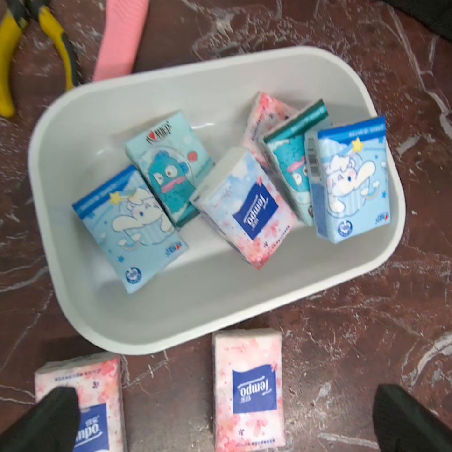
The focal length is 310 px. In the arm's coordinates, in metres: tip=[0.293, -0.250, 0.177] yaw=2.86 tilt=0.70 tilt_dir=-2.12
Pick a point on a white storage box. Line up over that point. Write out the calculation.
White storage box: pixel (189, 300)
Going straight down, the gripper lands at: (189, 345)
Error right in the picture ≈ 0.006 m
Error up in the picture ≈ 0.024 m
Picture right, in the arm's axes = (cos(yaw), sin(yaw)) = (cos(2.86), sin(2.86)) = (-0.961, 0.278)
Picture up, in the arm's axes = (-sin(yaw), cos(yaw)) = (-0.278, -0.961)
Move = error right × picture right + error up × picture up = 0.006 × (-0.961, 0.278) + 0.024 × (-0.278, -0.961) = (-0.012, -0.021) m
Goal = tip + move = (0.293, -0.250) + (-0.012, -0.021) = (0.281, -0.271) m
Distance to move = √((-0.012)² + (-0.021)²) = 0.024 m
Already lined up (within 0.02 m)? 0.024 ≥ 0.02, so no
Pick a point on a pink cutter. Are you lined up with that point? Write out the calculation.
Pink cutter: pixel (122, 24)
Going straight down, the gripper lands at: (189, 345)
Error right in the picture ≈ -0.058 m
Error up in the picture ≈ 0.239 m
Picture right, in the arm's axes = (cos(yaw), sin(yaw)) = (cos(2.86), sin(2.86)) = (-0.961, 0.278)
Picture up, in the arm's axes = (-sin(yaw), cos(yaw)) = (-0.278, -0.961)
Move = error right × picture right + error up × picture up = -0.058 × (-0.961, 0.278) + 0.239 × (-0.278, -0.961) = (-0.011, -0.246) m
Goal = tip + move = (0.293, -0.250) + (-0.011, -0.246) = (0.282, -0.496) m
Distance to move = √((-0.011)² + (-0.246)²) = 0.246 m
Lined up (within 0.02 m)? 0.246 ≥ 0.02, so no
